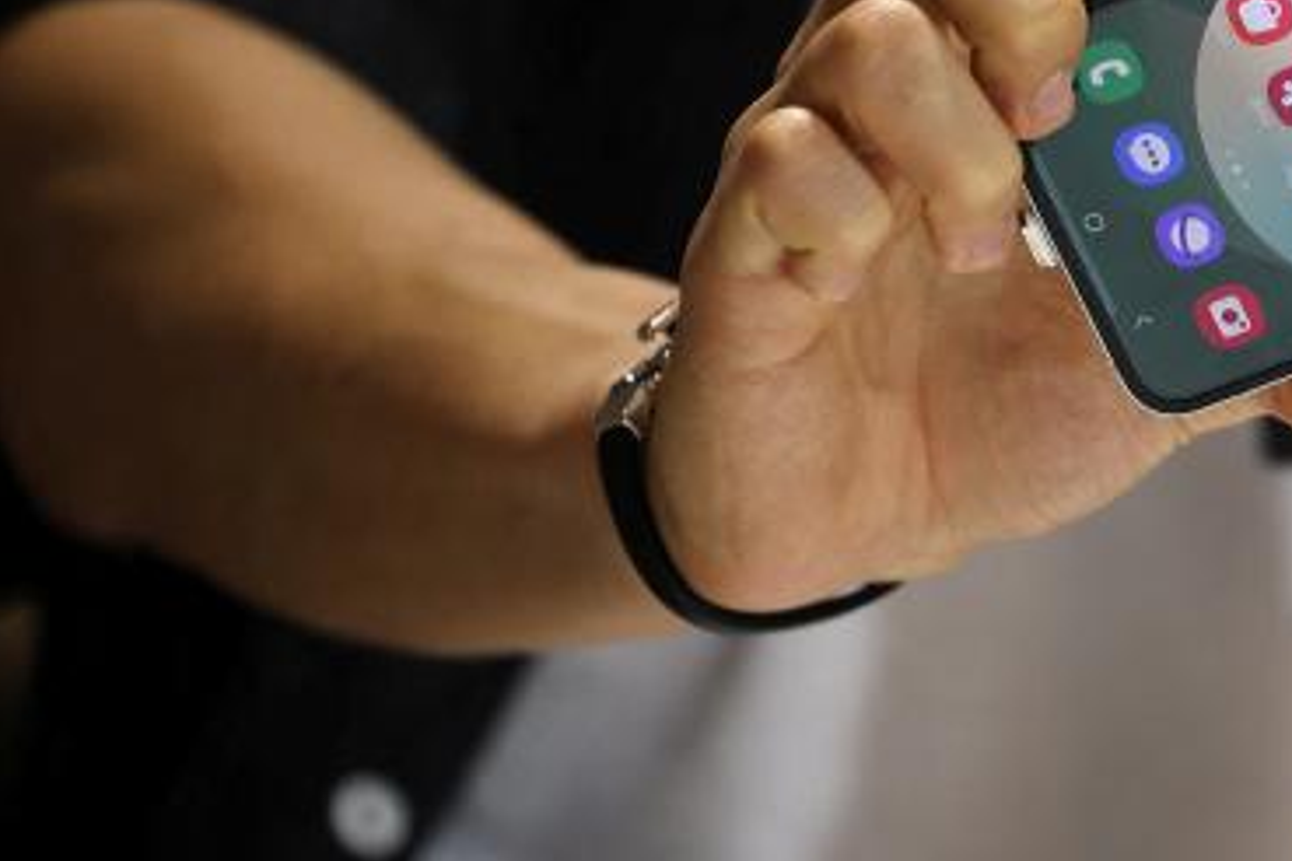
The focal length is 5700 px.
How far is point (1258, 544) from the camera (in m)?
1.189
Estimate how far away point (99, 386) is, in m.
1.169
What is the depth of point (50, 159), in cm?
116.5
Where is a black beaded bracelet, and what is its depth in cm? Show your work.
Position in the image: (646, 519)
Edges: (614, 383), (747, 635)
Size in the image = √((747 - 614)² + (635 - 383)²) = 285 px
True size ≈ 4.9 cm
Depth = focal length × true size / size in the image = 5700 × 4.9 / 285 = 98.0 cm
